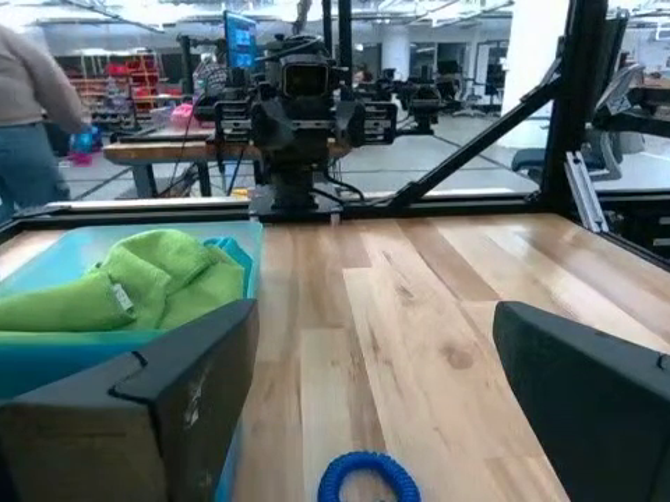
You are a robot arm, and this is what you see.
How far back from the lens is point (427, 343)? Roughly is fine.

That's 37 centimeters.

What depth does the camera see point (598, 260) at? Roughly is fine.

It's roughly 54 centimeters from the lens.

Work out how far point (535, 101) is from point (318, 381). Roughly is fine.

roughly 54 centimeters

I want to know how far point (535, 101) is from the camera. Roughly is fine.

65 centimeters or so.

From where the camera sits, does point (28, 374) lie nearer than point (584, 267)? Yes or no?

Yes.

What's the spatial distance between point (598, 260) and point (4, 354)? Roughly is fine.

They're about 58 centimeters apart.

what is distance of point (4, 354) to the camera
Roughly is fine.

Around 28 centimeters.

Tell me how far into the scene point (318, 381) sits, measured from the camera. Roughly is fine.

Its depth is about 33 centimeters.

